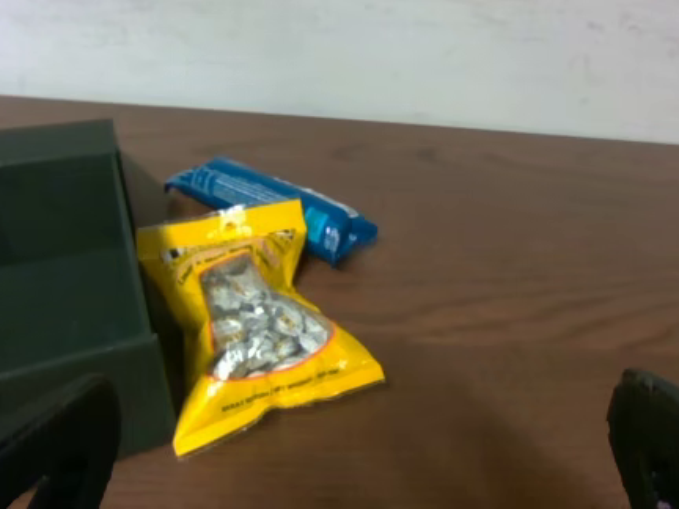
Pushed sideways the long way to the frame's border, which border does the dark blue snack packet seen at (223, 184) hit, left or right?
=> Right.
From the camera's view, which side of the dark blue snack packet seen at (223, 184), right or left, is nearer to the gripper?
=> Right.
